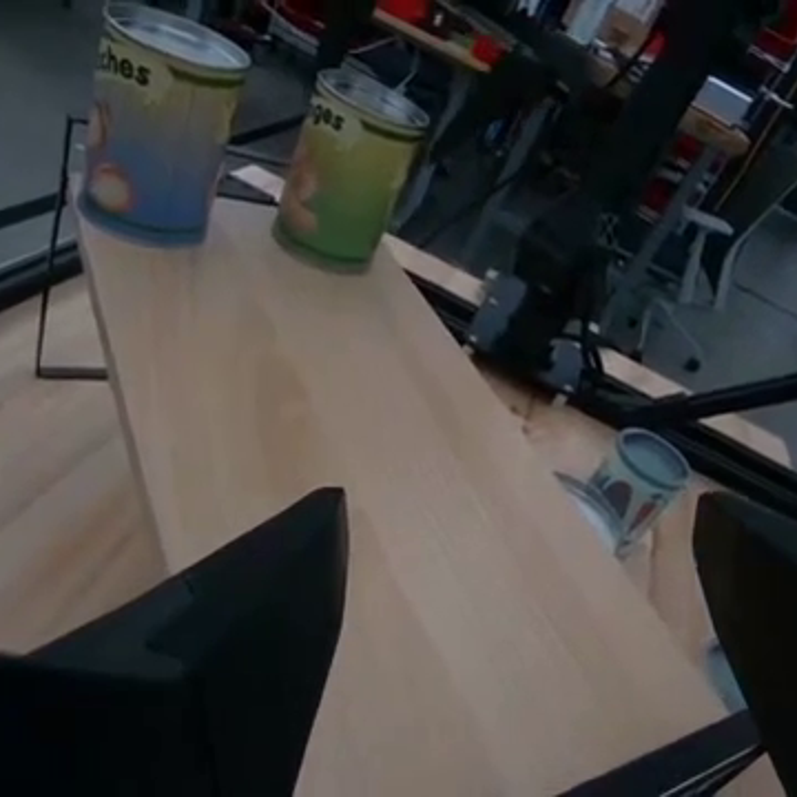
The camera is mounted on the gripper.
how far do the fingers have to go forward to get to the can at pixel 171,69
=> 25.8 centimeters.
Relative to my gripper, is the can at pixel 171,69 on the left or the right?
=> Left.
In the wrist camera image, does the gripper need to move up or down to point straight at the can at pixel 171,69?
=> Up.
